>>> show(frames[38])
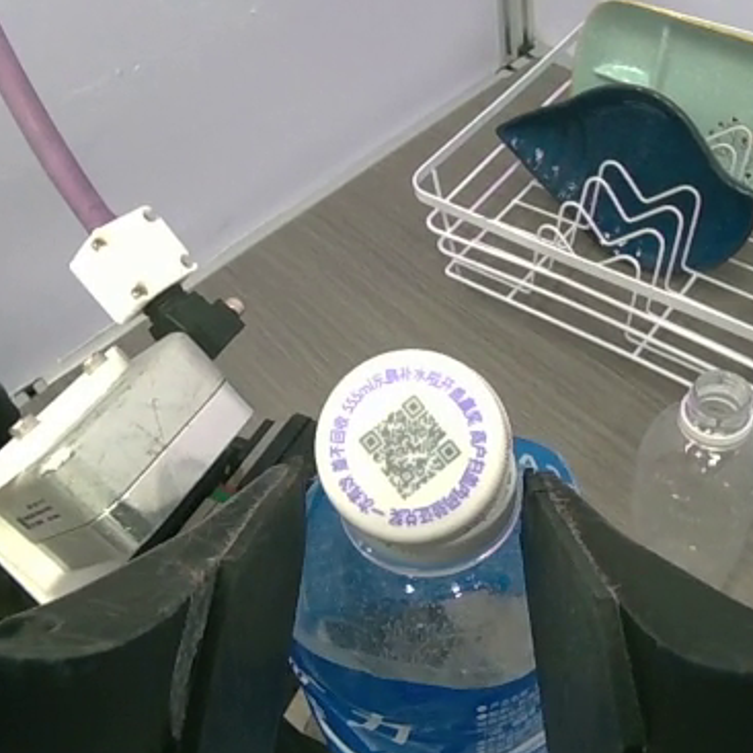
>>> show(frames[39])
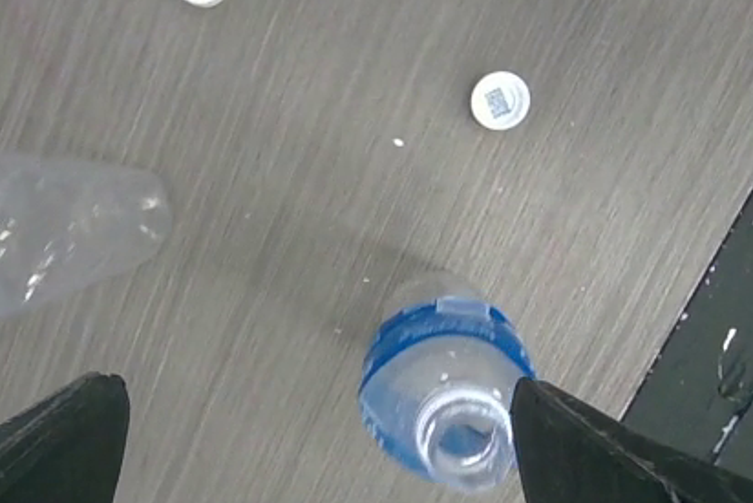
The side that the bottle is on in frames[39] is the left.
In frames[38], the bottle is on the right.
